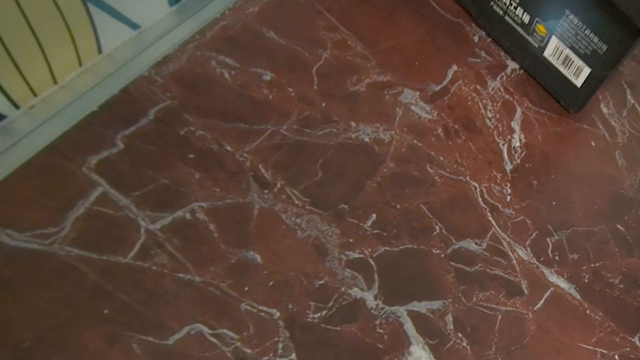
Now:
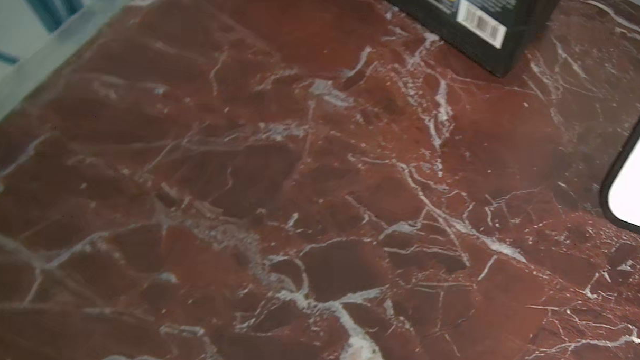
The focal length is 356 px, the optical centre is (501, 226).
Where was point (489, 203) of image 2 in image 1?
[550, 235]
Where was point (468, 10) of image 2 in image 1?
[556, 47]
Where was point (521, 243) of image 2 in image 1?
[577, 280]
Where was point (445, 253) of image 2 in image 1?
[506, 277]
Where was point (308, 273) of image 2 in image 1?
[379, 274]
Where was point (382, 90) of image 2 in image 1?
[464, 109]
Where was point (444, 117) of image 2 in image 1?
[517, 143]
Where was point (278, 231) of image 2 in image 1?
[356, 229]
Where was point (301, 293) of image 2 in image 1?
[371, 293]
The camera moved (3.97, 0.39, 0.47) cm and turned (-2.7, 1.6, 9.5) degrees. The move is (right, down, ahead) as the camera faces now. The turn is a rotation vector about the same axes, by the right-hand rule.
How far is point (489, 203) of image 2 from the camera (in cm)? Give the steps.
Same point in image 1: (550, 235)
Lens distortion: small
Corrected for the turn = (550, 235) rotated by (2.7, -1.6, -9.5) degrees = (539, 211)
Shift in x = 539 - 489 = 50 px
Pixels from centre = 539 - 501 = 38 px
Depth = (focal length * move right - pixels from centre * move ahead) / shift = (356 * 3.97 - 38 * 0.47) / 50 = (1413.32 - 17.86) / 50 = 1395.46 / 50 = 27.9 cm
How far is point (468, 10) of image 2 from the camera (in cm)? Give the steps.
Same point in image 1: (556, 47)
Lens distortion: small, but non-square pixels can throw off triangulation
Depth ~ 28.3 cm
